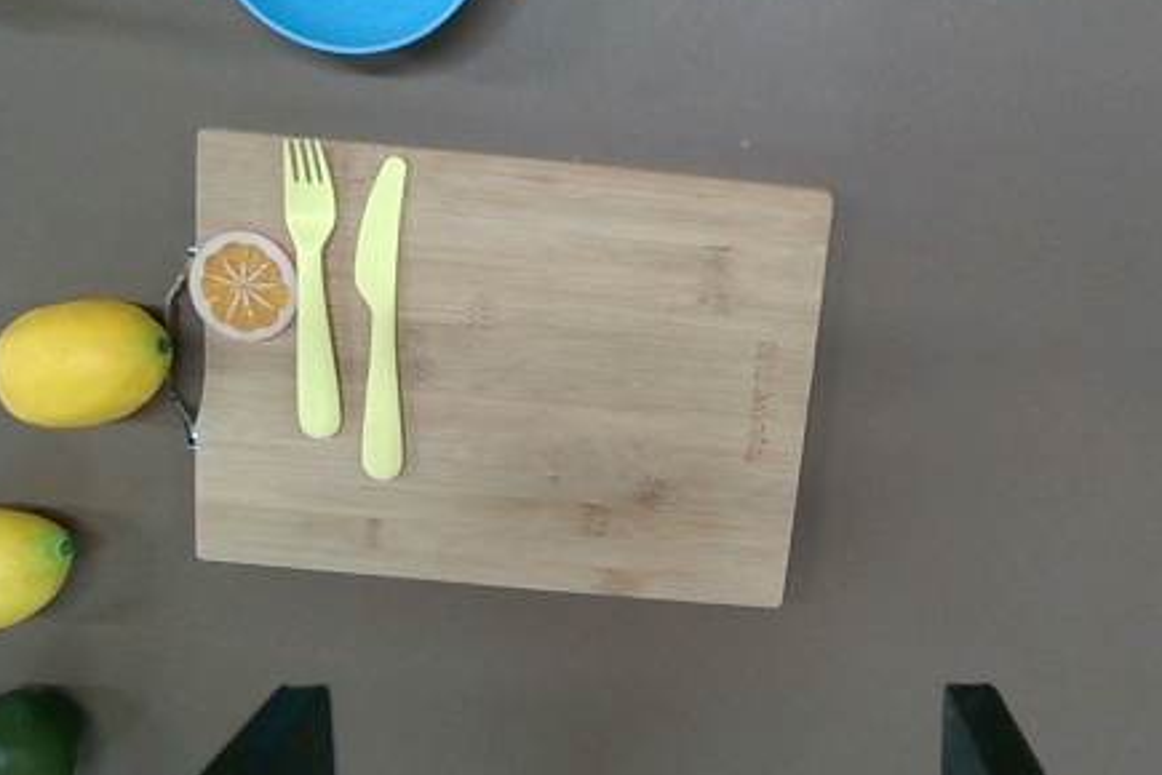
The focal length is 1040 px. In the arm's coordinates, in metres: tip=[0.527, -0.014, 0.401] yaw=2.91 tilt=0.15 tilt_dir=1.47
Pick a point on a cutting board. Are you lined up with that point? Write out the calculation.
Cutting board: pixel (610, 319)
Spot straight below the gripper: (671, 260)
Offset right in the image ≈ -0.033 m
Offset up in the image ≈ -0.031 m
Image right, in the arm's axes = (cos(yaw), sin(yaw)) = (cos(2.91), sin(2.91)) = (-0.973, 0.230)
Image up, in the arm's axes = (-sin(yaw), cos(yaw)) = (-0.230, -0.973)
Move = offset right * image right + offset up * image up = -0.033 * (-0.973, 0.230) + (-0.031) * (-0.230, -0.973) = (0.039, 0.023) m
New position = tip + move = (0.527, -0.014) + (0.039, 0.023) = (0.566, 0.009) m
Length of the move = sqrt(0.039^2 + 0.023^2) = 0.045 m
Lined up (within 0.02 m)? 0.045 >= 0.02, so no
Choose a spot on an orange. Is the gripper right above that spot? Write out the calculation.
Orange: pixel (244, 276)
Spot straight below the gripper: (671, 260)
Offset right in the image ≈ -0.222 m
Offset up in the image ≈ -0.002 m
Image right, in the arm's axes = (cos(yaw), sin(yaw)) = (cos(2.91), sin(2.91)) = (-0.973, 0.230)
Image up, in the arm's axes = (-sin(yaw), cos(yaw)) = (-0.230, -0.973)
Move = offset right * image right + offset up * image up = -0.222 * (-0.973, 0.230) + (-0.002) * (-0.230, -0.973) = (0.216, -0.049) m
New position = tip + move = (0.527, -0.014) + (0.216, -0.049) = (0.743, -0.063) m
Length of the move = sqrt(0.216^2 + (-0.049)^2) = 0.221 m
Lined up (within 0.02 m)? 0.221 >= 0.02, so no
